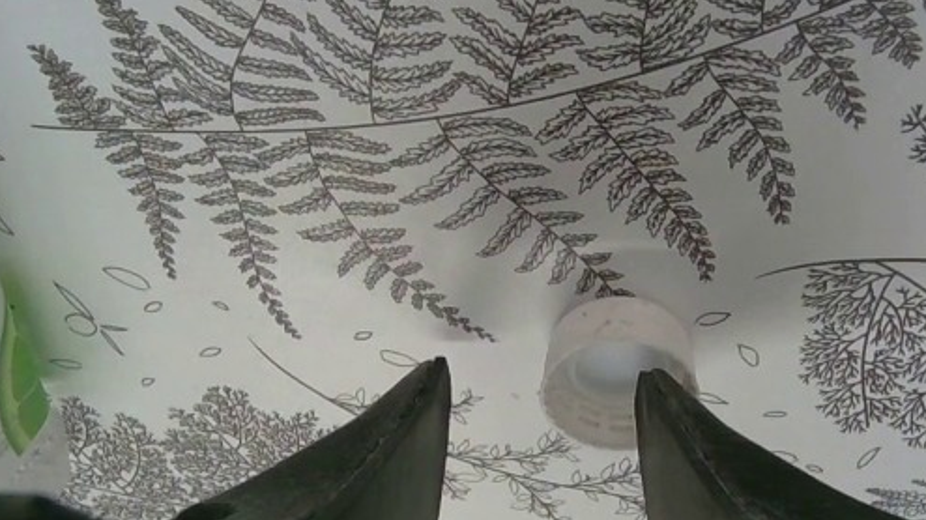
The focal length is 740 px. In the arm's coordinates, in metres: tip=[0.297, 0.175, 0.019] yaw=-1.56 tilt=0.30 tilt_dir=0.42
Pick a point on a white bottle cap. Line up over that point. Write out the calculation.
White bottle cap: at (607, 371)
Where the gripper would land: (541, 378)
Offset right in the image ≈ 0.013 m
Offset up in the image ≈ 0.001 m
Image right, in the arm's axes = (cos(yaw), sin(yaw)) = (cos(-1.56), sin(-1.56)) = (0.011, -1.000)
Image up, in the arm's axes = (-sin(yaw), cos(yaw)) = (1.000, 0.011)
Move = offset right · image right + offset up · image up = 0.013 · (0.011, -1.000) + 0.001 · (1.000, 0.011) = (0.001, -0.013) m
Goal = tip + move = (0.297, 0.175) + (0.001, -0.013) = (0.298, 0.162) m
Distance to move = √(0.001² + (-0.013)²) = 0.013 m
Lined up before moving (within 0.02 m)? 0.013 < 0.02, so yes
